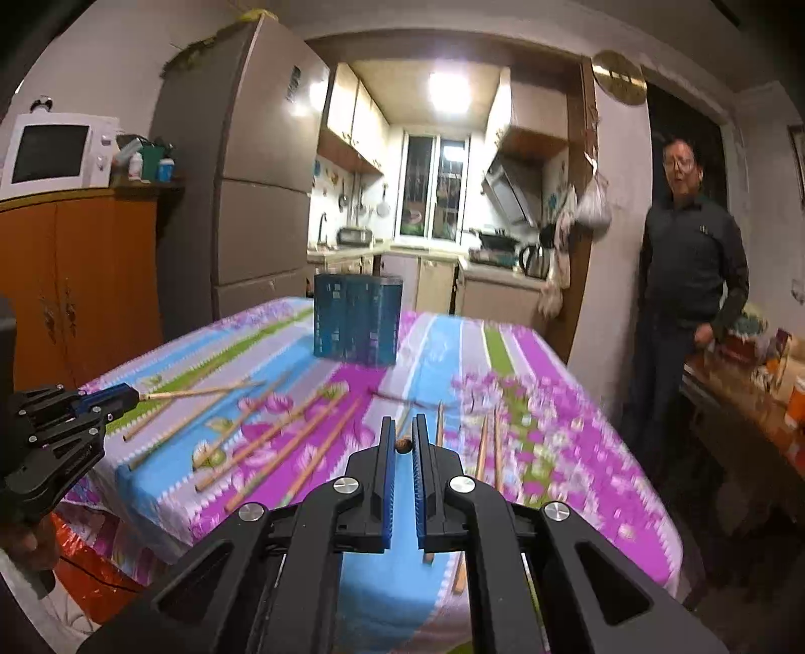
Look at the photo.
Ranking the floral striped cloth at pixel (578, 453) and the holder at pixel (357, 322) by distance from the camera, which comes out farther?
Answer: The holder is the farther one.
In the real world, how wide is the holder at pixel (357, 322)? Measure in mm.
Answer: I'd estimate 142 millimetres.
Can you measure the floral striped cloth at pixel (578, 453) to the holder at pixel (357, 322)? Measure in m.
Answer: Roughly 0.362 metres.
